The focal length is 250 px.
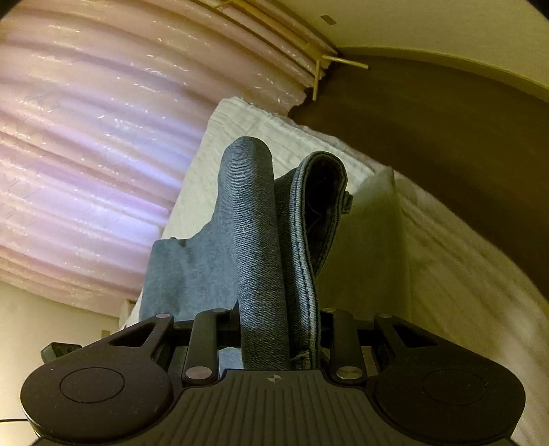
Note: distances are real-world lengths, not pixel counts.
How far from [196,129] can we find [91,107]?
642mm

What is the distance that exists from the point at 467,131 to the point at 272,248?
3.106 feet

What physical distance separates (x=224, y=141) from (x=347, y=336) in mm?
670

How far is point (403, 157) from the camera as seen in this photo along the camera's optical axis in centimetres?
83.8

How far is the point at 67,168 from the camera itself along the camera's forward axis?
1126 mm

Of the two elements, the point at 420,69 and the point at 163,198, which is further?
the point at 163,198

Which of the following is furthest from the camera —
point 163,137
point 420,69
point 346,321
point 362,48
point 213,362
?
point 163,137

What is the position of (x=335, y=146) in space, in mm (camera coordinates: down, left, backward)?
(-141, -106, -384)

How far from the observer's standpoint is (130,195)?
1.355 m

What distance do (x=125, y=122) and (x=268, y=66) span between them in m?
0.827

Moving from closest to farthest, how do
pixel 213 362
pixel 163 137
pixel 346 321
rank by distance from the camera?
pixel 213 362
pixel 346 321
pixel 163 137

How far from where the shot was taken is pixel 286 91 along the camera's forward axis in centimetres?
129.1

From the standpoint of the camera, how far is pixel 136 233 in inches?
59.37

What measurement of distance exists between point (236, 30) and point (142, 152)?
832 mm

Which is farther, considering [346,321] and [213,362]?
[346,321]

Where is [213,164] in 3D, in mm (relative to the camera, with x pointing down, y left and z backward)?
(-196, 156, -688)

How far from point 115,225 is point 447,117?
6.066ft

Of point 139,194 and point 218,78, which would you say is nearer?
point 218,78

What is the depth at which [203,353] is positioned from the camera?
2.59 inches

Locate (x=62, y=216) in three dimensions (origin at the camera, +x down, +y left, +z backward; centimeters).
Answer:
(-11.3, 136.9, -126.5)

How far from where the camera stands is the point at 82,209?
4.246ft

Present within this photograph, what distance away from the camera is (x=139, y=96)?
1067mm

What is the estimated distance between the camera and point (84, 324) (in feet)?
5.332
